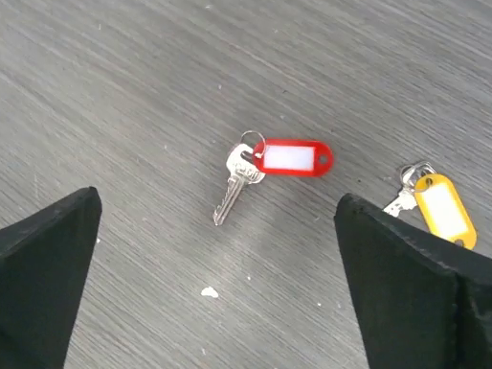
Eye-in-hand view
**If a tool sweeps the yellow tag at (450, 223) leftward in the camera image, does the yellow tag at (450, 223) get closer to the red tag at (286, 156)?**
yes

**Is the strip of image to the left of the yellow tag at (450, 223) wider than the strip to its right?**
yes

